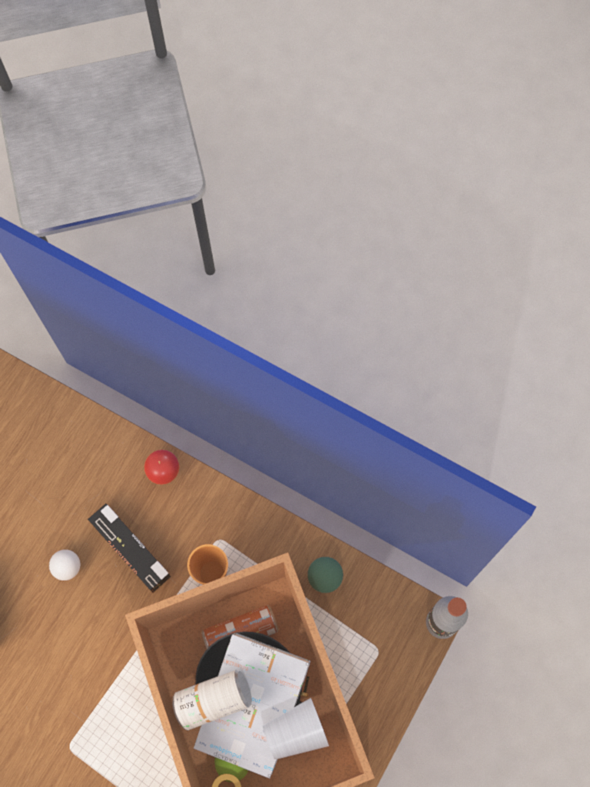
the depth at the cup @ 207,564 (feet)? A rough figure will do. -> about 7 feet
How far is the can @ 212,699 away from the cup @ 207,564 (feet)? A rough figure will do. -> about 1 foot
Relative to the camera, is the spot at 268,601 nearer than the spot at 360,41? Write 1 for yes and 0 for no. -> 1
depth of the can @ 212,699
(Unit: feet) A rough figure will do. -> about 6 feet
Check: the ball @ 325,574 nearer than 5 feet to camera? Write 1 for yes and 0 for no. -> 0
how far away is the spot at 140,470 from the camera in this shot
(Unit: feet) A rough figure will do. -> about 7 feet
Report the depth value at the spot at 236,637. (Unit: feet) A rough figure will do. -> about 7 feet
Give an estimate of the distance between the spot at 236,637 and the spot at 360,41. (Unit: feet) A rough figure will do. -> about 7 feet
